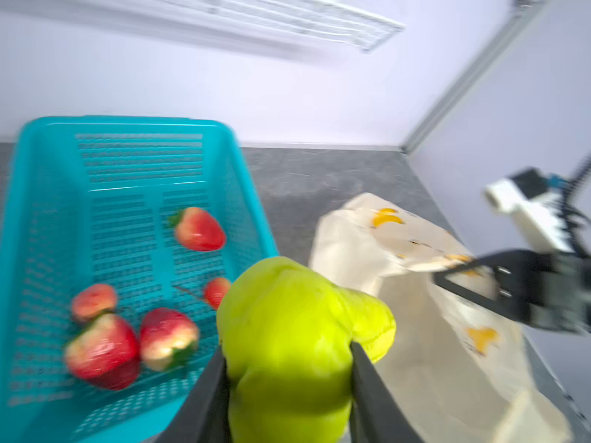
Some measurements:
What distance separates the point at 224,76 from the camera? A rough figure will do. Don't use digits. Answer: four hundred forty-four millimetres
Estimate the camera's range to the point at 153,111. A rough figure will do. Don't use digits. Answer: four hundred forty-two millimetres
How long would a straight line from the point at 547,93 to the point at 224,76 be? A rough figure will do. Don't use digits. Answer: six hundred fifty-six millimetres
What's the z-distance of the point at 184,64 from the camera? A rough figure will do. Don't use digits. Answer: four hundred four millimetres
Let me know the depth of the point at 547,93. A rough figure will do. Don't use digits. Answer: five hundred forty millimetres
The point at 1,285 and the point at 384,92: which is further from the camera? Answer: the point at 384,92
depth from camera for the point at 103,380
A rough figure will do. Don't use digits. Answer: two hundred fifty-two millimetres
